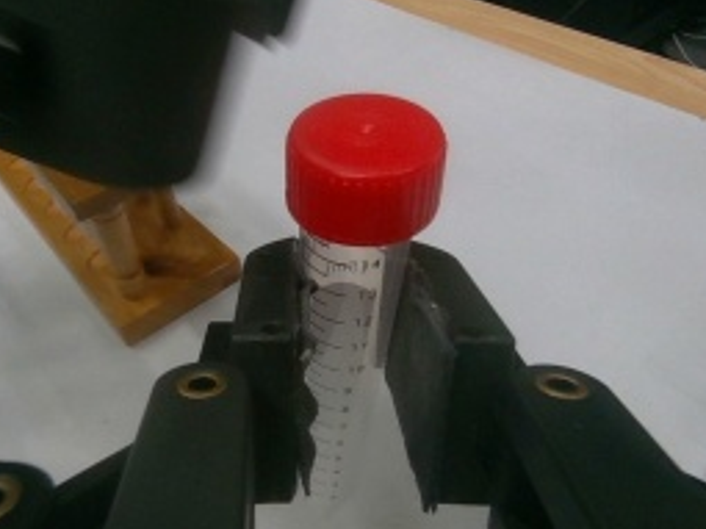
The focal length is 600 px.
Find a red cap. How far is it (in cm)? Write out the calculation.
Pixel: (366, 142)
Edges: (289, 170), (441, 170)
Size in the image = 441 - 289 = 152 px
True size ≈ 1.7 cm
Distance from the camera = focal length * true size / size in the image = 600 * 1.7 / 152 = 6.7 cm
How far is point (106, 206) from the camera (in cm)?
23.0
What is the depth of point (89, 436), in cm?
25.0
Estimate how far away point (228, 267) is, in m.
0.298
